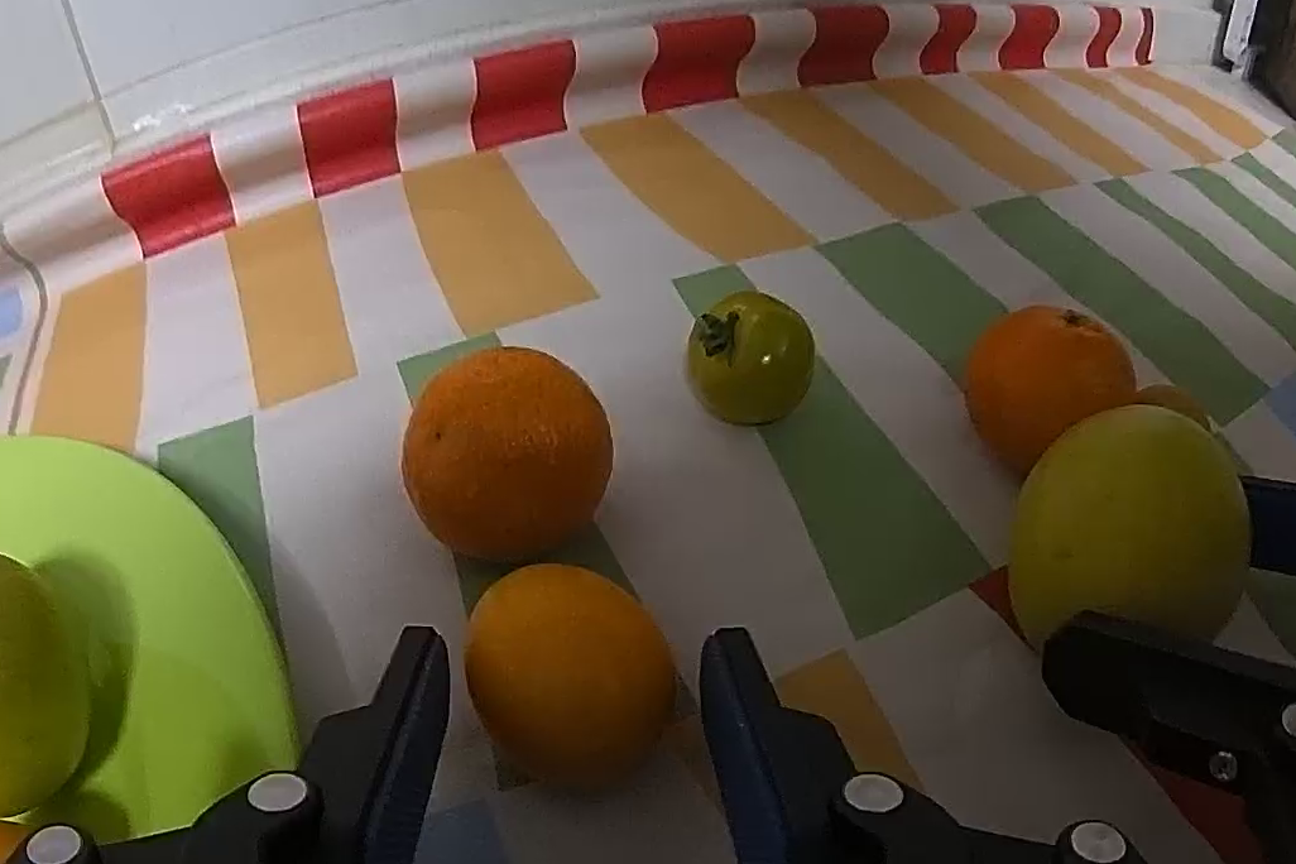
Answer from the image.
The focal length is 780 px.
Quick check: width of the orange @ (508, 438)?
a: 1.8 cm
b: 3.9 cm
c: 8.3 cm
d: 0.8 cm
b
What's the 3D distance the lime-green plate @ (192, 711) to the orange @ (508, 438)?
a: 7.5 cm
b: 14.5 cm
a
